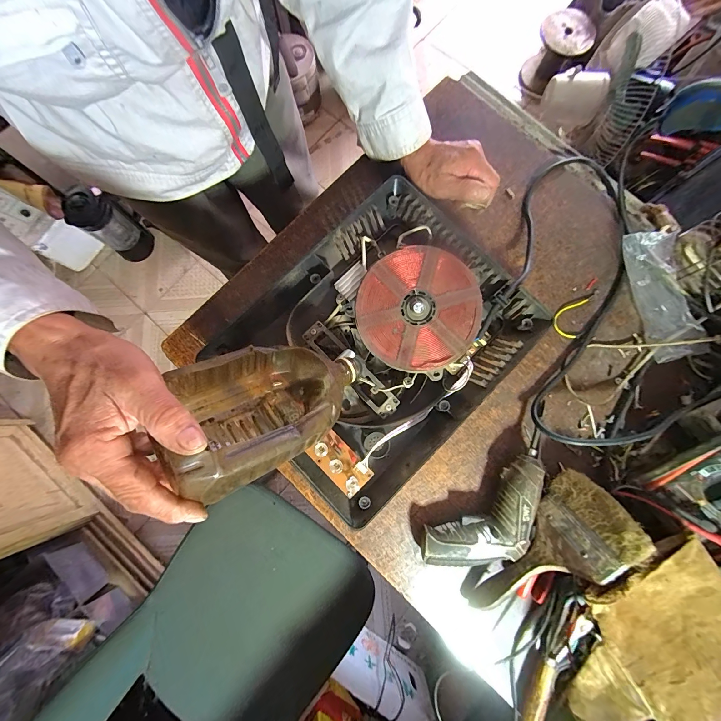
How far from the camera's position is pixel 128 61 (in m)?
0.22

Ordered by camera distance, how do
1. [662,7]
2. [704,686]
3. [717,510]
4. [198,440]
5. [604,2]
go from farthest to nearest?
[604,2]
[662,7]
[717,510]
[704,686]
[198,440]

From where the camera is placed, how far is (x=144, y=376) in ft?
0.67

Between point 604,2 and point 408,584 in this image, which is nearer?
point 408,584

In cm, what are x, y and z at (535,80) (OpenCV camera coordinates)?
(76.5, -122.4, 136.0)

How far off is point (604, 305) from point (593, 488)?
0.841ft

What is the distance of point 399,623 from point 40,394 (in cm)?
167.4

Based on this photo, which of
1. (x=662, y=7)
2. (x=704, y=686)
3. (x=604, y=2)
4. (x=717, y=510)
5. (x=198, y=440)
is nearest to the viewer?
(x=198, y=440)

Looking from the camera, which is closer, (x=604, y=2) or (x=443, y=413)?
(x=443, y=413)

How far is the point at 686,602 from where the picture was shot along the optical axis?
0.31 meters

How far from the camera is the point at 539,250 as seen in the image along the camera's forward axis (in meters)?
0.45

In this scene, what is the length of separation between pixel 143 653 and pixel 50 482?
30.39 inches

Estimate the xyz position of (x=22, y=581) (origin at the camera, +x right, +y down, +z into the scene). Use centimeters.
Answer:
(-109.4, 71.5, 100.7)

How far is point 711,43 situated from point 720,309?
1.35m

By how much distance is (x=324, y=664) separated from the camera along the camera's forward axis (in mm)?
707

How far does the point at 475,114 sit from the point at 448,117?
0.04 m

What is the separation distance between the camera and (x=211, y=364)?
0.895 ft

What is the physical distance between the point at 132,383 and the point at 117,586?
4.347 feet

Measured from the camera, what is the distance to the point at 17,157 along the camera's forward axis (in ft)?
3.23

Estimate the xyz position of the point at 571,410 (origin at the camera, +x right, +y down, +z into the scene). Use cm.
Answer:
(28.6, 6.8, 42.3)

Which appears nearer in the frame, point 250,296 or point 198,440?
point 198,440

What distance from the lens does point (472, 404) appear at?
1.222 ft

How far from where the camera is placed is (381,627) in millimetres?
1095
